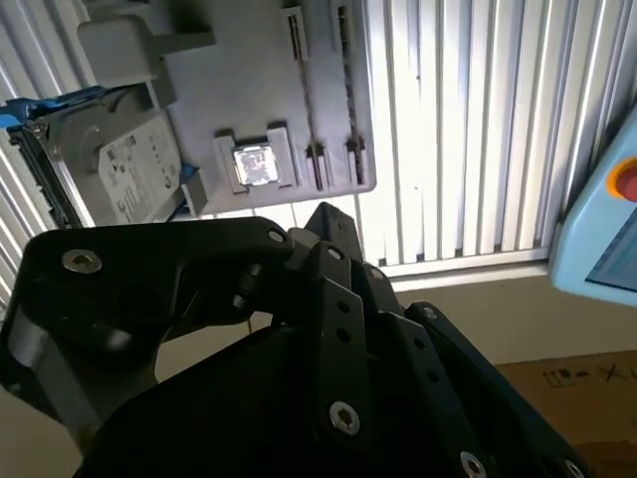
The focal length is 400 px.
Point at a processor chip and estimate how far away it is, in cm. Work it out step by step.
Pixel: (255, 161)
Edge pixels: (252, 145), (259, 185)
Size in the image = √((259 − 252)² + (185 − 145)²) = 41 px
Real size ≈ 3.6 cm
Depth = focal length × real size / size in the image = 400 × 3.6 / 41 = 35.1 cm
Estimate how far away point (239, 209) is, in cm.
38.0
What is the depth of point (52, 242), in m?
0.07
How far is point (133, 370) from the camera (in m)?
0.07
